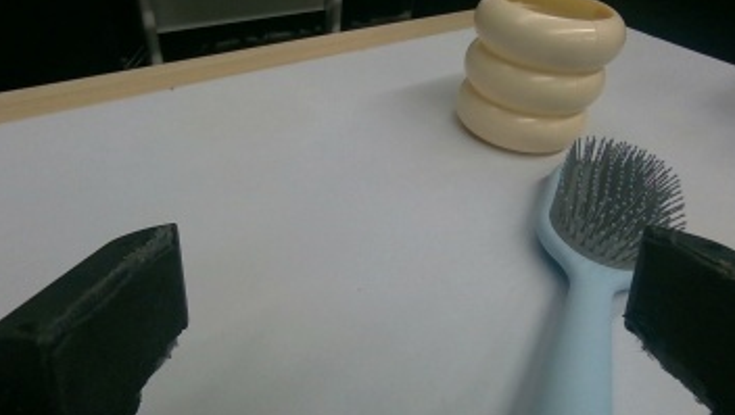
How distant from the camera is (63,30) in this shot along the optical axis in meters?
1.242

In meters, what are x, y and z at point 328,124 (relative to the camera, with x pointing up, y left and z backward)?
(0.064, 0.030, -0.351)

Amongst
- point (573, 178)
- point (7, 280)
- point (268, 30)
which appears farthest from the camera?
point (268, 30)

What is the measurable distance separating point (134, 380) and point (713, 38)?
0.779 meters

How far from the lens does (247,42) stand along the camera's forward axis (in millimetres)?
2123

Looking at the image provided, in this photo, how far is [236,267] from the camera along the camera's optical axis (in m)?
0.235

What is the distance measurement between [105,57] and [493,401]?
146.1cm

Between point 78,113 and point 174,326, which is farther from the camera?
point 78,113

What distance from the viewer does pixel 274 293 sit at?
0.739 feet

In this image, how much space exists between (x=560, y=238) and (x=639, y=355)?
0.067 meters

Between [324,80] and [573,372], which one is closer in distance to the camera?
[573,372]

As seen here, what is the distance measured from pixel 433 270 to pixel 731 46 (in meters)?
0.613

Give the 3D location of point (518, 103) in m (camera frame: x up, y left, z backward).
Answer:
(0.073, -0.106, -0.317)

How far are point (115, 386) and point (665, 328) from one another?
3.51 inches

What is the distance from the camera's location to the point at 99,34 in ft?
4.096

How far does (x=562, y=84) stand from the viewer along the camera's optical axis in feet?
1.002

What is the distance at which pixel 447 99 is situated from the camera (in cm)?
40.2

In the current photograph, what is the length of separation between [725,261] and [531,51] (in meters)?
0.257

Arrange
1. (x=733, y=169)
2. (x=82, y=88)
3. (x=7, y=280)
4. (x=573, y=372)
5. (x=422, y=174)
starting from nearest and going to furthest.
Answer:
(x=573, y=372), (x=7, y=280), (x=422, y=174), (x=733, y=169), (x=82, y=88)

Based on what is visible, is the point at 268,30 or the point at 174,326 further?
the point at 268,30

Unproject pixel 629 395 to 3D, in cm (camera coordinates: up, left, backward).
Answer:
(-8.5, -11.8, -20.3)

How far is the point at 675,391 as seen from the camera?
0.207 metres

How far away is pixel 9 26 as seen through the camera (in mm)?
1228
